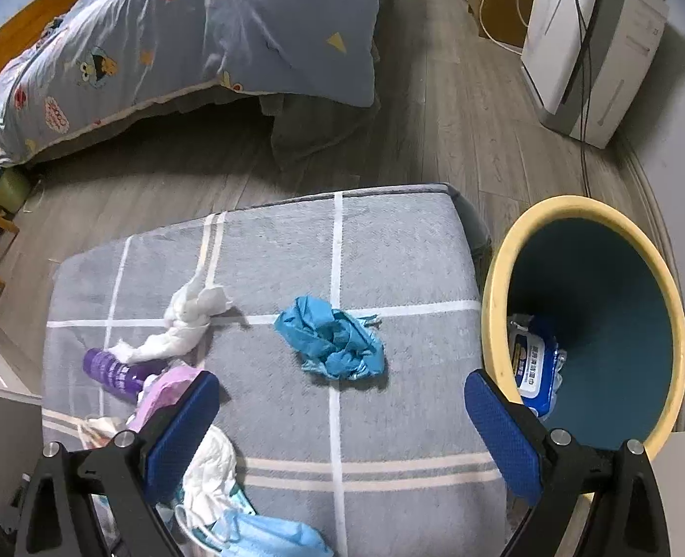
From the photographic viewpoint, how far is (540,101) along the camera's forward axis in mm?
615

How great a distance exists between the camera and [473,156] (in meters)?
0.58

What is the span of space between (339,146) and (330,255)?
0.45 metres

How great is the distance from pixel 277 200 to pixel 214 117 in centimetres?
41.7

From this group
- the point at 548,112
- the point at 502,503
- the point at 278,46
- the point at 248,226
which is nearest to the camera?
the point at 502,503

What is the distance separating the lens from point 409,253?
0.25m

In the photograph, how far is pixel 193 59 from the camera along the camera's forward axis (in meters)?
0.40

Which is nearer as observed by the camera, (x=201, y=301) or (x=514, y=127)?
(x=201, y=301)

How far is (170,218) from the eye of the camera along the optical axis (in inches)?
23.46

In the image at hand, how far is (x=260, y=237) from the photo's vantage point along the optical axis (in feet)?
0.89

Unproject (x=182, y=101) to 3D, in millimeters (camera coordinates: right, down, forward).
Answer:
(-350, -396, 521)

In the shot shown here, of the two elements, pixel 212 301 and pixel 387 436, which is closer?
pixel 387 436

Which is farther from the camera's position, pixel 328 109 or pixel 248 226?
pixel 328 109

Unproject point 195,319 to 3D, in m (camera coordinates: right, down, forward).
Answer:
(-0.118, 0.032, 0.222)

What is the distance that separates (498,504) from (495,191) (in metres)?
0.55

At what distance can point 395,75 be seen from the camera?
73.6 cm

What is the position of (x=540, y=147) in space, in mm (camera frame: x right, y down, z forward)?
(491, -332, 591)

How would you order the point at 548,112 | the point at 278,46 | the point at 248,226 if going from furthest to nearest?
the point at 548,112 → the point at 278,46 → the point at 248,226

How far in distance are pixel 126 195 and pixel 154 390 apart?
72.0cm

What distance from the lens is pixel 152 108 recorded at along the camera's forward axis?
542 mm

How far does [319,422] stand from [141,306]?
0.690 ft

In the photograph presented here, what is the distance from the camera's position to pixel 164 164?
678mm

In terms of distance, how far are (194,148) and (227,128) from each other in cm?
10.3
